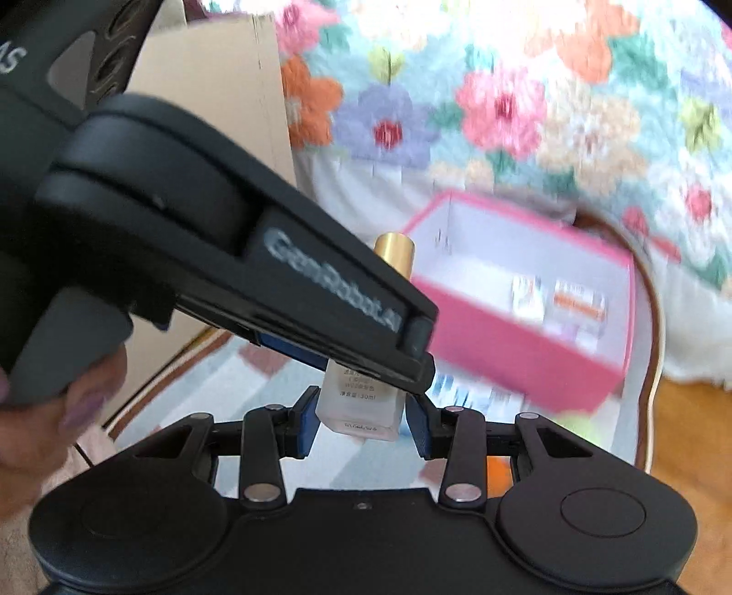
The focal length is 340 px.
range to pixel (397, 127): 48.4 cm
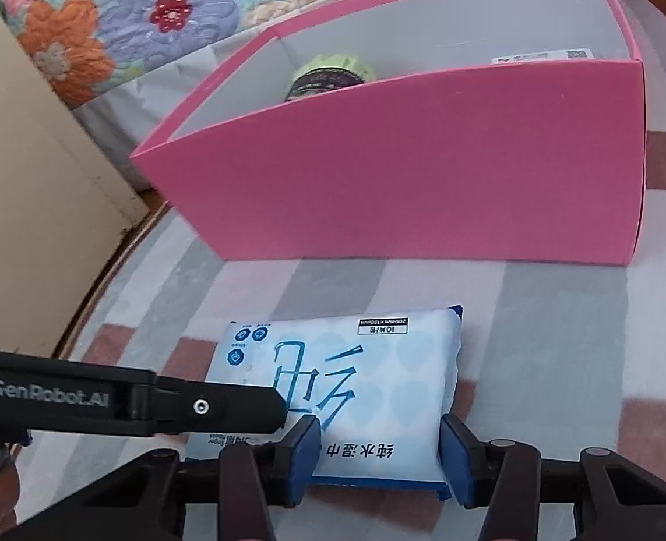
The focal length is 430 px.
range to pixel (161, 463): 8.0 cm
